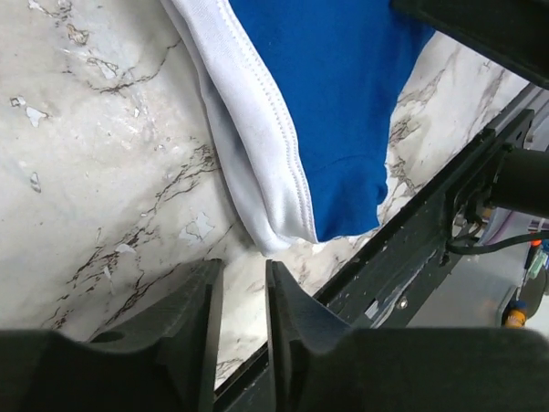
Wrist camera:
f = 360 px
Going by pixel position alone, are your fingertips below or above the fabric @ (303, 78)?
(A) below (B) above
A
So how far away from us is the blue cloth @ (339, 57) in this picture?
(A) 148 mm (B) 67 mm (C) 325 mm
A
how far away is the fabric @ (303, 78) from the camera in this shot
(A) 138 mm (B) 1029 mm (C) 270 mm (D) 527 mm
A
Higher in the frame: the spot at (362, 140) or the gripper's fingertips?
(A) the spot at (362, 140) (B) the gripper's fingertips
A
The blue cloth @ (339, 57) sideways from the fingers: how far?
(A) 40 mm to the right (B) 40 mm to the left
A
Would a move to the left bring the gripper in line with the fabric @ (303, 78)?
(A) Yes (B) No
B
